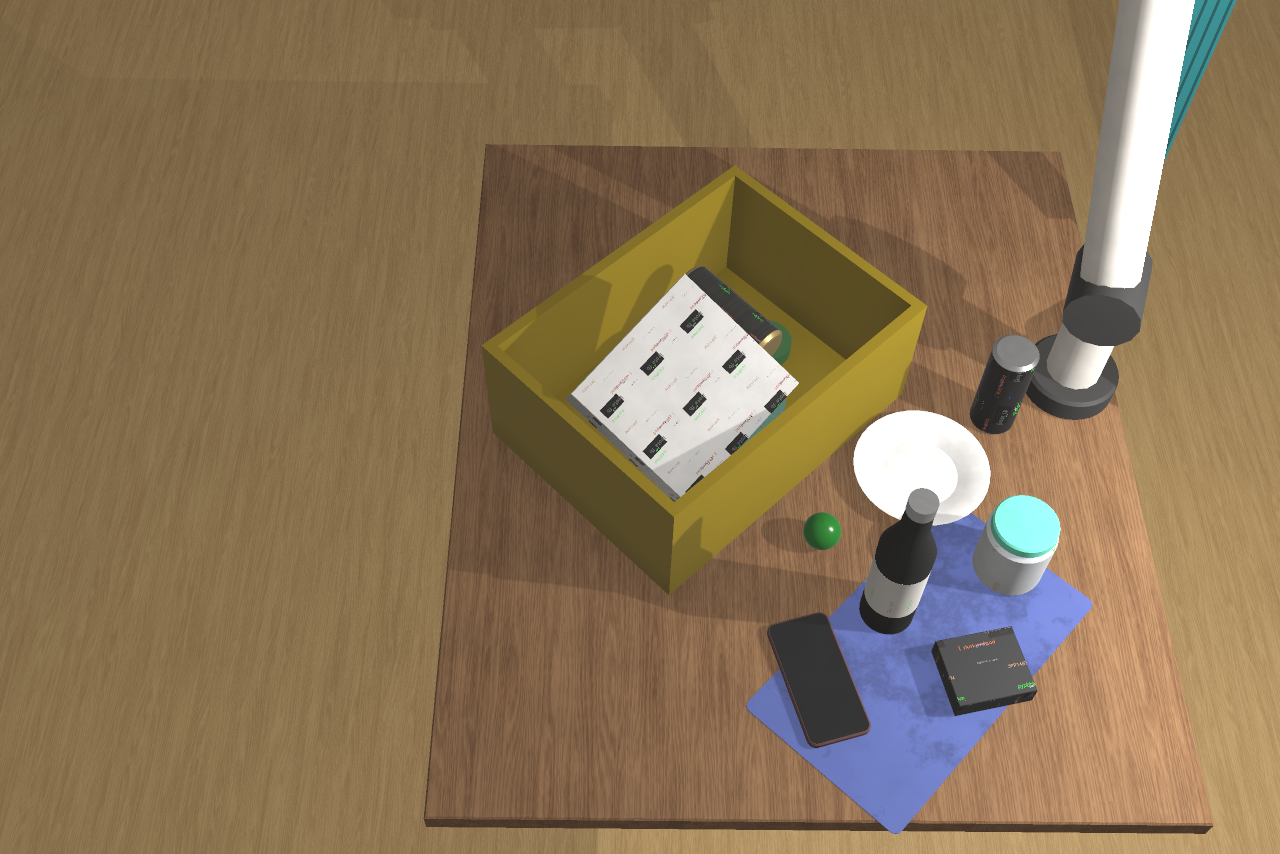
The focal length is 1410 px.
**Using depth, how far is the spot at pixel (1174, 64) from the phone at (818, 680) in centimeters?**
~71 centimetres.

**From this vantage point, how far off is the phone at (818, 680) in centimeters?**
~150 centimetres.

**I need to know: is the spot at pixel (1174, 64) over 70 centimetres from the camera?**
Yes.

**Estimate the distance from the camera to the ball at (822, 531). (in centimeters)**
~157 centimetres.

**What depth does the camera see the plate at (921, 462) at in centimeters?**
~167 centimetres.

